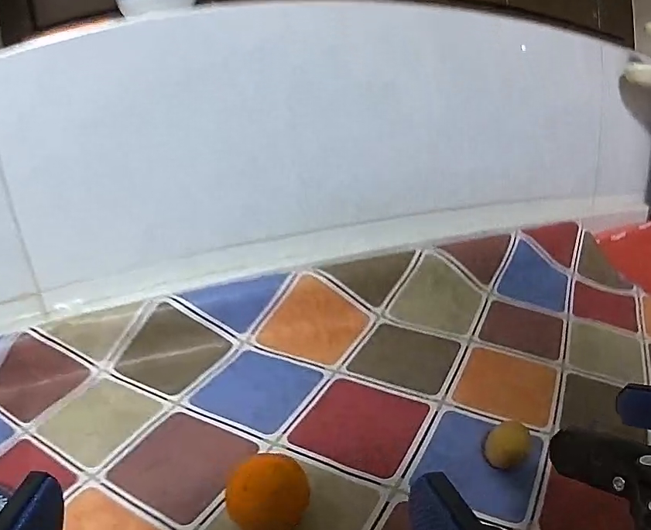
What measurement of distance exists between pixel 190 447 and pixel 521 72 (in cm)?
42.8

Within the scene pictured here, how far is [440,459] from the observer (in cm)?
24.5

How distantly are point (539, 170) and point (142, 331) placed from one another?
0.412 m

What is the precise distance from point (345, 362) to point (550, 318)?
0.191 m

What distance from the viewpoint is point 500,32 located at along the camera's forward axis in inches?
15.05

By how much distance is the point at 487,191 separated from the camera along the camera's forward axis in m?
0.443

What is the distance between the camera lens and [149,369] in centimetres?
31.8

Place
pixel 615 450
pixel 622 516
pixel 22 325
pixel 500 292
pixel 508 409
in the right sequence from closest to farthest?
pixel 615 450 → pixel 622 516 → pixel 508 409 → pixel 22 325 → pixel 500 292

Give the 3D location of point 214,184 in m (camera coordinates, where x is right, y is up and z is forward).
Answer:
(-0.080, 0.060, 0.341)

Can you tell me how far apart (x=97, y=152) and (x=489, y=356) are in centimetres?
31.3

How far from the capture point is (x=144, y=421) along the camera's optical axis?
27.3 centimetres

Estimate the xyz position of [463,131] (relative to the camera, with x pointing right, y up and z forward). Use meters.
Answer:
(0.126, 0.122, 0.407)

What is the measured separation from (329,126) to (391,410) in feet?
0.696

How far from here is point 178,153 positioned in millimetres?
322

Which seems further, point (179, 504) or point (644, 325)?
point (644, 325)

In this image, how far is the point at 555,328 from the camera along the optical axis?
362 mm

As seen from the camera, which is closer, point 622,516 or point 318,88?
point 622,516

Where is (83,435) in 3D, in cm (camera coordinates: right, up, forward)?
(-15.2, -10.6, 25.9)

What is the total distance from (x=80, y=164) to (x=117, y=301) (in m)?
0.105

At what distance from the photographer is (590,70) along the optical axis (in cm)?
43.9

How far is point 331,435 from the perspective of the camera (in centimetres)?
26.5

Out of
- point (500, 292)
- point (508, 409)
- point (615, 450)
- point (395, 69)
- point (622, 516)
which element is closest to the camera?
point (615, 450)

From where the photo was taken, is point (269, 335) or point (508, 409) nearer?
point (508, 409)
